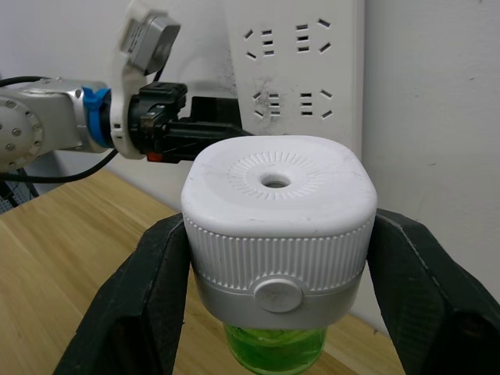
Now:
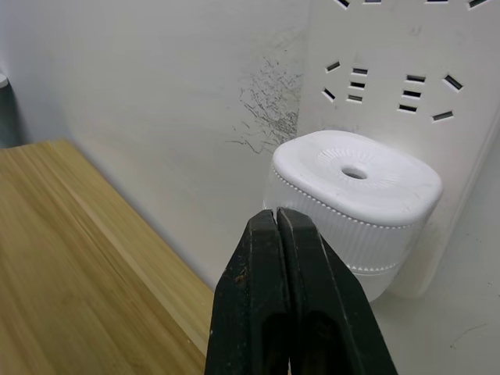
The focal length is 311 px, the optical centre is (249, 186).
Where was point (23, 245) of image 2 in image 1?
[90, 252]
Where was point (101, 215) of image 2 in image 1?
[144, 217]
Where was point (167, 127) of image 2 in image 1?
hidden
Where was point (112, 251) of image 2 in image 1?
hidden
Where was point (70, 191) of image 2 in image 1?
[116, 206]
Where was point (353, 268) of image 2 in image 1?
on the gripper
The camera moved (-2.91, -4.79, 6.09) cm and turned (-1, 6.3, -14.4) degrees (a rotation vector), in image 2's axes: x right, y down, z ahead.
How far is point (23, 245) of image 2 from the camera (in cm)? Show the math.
Same point in image 1: (90, 252)
Lens distortion: small
Without the rotation = (90, 252) rotated by (1, -6.3, 14.4) degrees = (33, 202)
Parallax in y = 202 − 245 = -43 px
Pixels from centre = 202 − 186 = 16 px
Depth = (focal length × move down − pixels from centre × move ahead) ÷ parallax = (311 × (-4.79) − 16 × 6.09) ÷ (-43) = (-1489.69 − 97.44) ÷ (-43) = -1587.13 ÷ (-43) = 36.9 cm
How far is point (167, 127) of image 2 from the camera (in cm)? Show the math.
Same point in image 1: hidden, so can't triangulate
Depth by eye ≈ 30.6 cm
